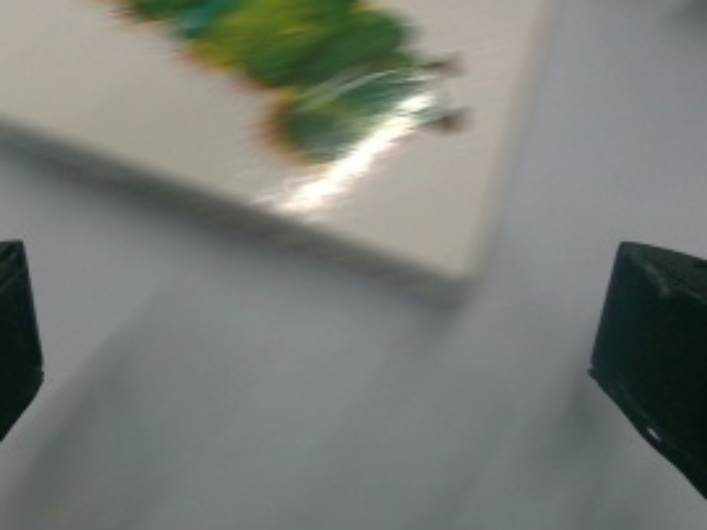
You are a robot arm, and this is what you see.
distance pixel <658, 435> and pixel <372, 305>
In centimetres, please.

5.5 cm

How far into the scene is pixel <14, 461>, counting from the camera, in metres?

0.100 m

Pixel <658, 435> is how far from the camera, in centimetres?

8.0 cm

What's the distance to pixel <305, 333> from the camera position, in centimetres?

11.5 cm

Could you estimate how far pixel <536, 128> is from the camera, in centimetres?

13.8 cm

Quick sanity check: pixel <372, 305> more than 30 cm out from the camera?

no

